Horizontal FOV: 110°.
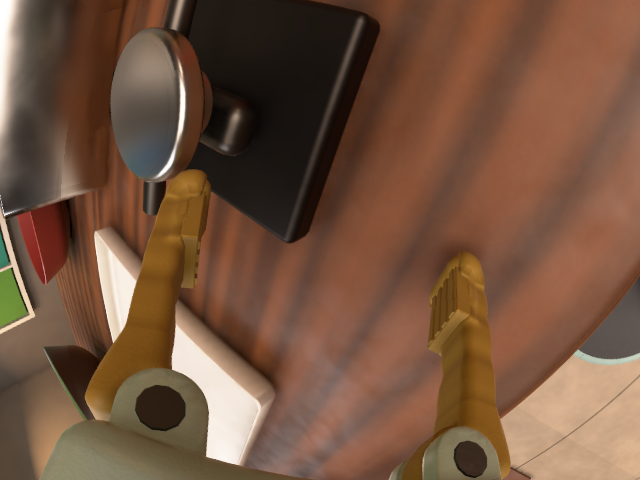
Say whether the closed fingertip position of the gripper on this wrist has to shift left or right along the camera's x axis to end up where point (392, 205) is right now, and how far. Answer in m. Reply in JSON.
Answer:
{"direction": "right", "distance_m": 0.030}

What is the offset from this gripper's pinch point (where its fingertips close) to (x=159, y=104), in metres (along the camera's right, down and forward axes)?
(-0.064, -0.051, -0.028)

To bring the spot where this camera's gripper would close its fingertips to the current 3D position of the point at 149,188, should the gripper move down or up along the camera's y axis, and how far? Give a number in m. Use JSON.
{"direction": "up", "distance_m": 0.024}

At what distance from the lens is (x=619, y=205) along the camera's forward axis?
3.77 inches

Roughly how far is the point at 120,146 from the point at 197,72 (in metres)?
0.061

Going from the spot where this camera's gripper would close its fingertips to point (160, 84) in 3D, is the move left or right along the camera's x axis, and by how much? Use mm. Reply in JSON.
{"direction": "left", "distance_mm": 63}

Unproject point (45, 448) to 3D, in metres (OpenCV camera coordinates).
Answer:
(-2.835, 2.153, 2.096)

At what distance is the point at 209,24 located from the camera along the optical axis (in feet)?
0.498

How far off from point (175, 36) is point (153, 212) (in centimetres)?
8.5

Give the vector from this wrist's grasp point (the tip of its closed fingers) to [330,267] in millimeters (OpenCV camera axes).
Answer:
(2, 16, 51)

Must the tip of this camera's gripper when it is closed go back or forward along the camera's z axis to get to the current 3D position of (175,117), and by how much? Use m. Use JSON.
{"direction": "back", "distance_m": 0.031}

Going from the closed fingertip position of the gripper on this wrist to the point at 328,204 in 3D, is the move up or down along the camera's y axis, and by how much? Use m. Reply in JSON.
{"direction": "up", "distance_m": 0.019}

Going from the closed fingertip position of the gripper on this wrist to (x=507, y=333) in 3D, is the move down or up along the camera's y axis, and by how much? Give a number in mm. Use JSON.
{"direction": "down", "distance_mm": 46}

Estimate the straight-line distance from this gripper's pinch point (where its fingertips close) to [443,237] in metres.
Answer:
0.053

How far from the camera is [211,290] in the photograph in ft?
0.858

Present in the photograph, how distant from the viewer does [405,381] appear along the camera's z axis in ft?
0.602

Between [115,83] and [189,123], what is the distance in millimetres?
60

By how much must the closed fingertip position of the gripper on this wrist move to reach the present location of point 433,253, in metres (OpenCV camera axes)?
(0.049, 0.006, 0.015)

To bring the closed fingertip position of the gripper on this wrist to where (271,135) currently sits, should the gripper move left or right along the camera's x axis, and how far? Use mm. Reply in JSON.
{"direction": "left", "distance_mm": 28}

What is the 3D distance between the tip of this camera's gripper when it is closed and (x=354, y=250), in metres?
0.041
